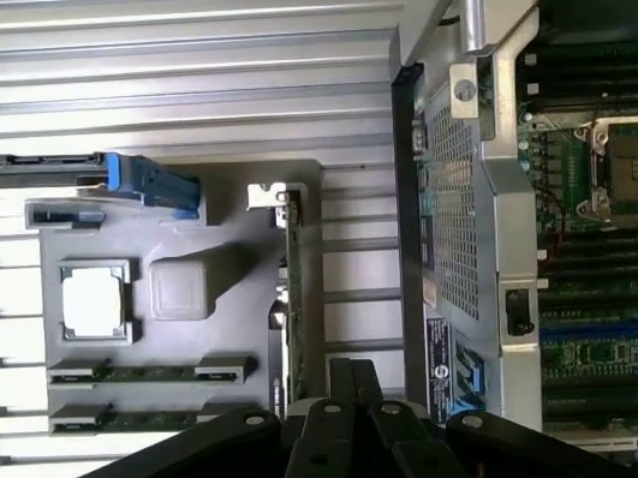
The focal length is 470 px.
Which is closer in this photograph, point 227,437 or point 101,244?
point 227,437

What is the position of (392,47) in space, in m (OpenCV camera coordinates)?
(0.052, -0.137, 0.336)

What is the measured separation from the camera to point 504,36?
0.651ft

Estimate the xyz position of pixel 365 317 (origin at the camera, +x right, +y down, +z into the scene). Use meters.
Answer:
(0.036, 0.061, 0.369)

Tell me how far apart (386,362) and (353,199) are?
12.9cm

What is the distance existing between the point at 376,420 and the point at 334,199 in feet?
0.887

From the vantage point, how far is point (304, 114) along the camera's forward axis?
0.364m

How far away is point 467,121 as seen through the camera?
8.86 inches

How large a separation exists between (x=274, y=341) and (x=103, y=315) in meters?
0.143

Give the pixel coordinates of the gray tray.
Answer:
[232,341]

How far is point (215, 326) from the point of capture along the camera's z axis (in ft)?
1.178

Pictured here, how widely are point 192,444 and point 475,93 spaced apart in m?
0.184

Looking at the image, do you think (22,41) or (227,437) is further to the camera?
(22,41)

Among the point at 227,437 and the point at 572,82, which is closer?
the point at 227,437

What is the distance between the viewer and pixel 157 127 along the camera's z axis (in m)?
0.366

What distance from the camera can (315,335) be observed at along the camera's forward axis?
1.197 ft

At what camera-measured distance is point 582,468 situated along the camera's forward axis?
0.282 ft

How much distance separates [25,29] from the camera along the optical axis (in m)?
0.365
